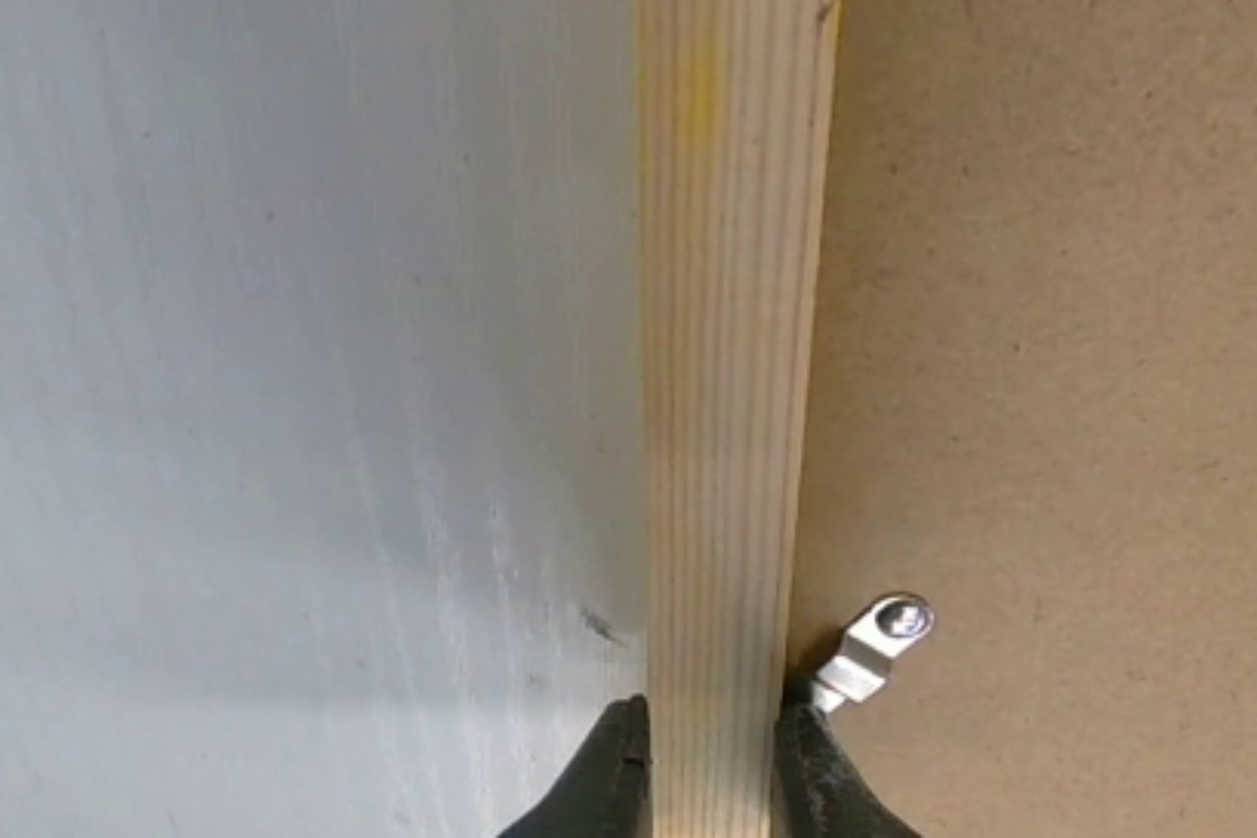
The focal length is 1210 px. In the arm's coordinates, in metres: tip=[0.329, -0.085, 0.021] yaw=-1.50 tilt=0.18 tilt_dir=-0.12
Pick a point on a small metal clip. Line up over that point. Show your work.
Small metal clip: at (873, 651)
Going straight down, the gripper lands at: (716, 667)
Offset right in the picture ≈ 0.021 m
Offset up in the picture ≈ -0.002 m
Picture right, in the arm's axes = (cos(yaw), sin(yaw)) = (cos(-1.50), sin(-1.50)) = (0.071, -0.997)
Picture up, in the arm's axes = (-sin(yaw), cos(yaw)) = (0.997, 0.071)
Move = offset right * picture right + offset up * picture up = 0.021 * (0.071, -0.997) + (-0.002) * (0.997, 0.071) = (-0.001, -0.021) m
Target = tip + move = (0.329, -0.085) + (-0.001, -0.021) = (0.328, -0.106) m
Distance to move = sqrt((-0.001)^2 + (-0.021)^2) = 0.021 m
Lined up already (within 0.02 m)? 0.021 >= 0.02, so no
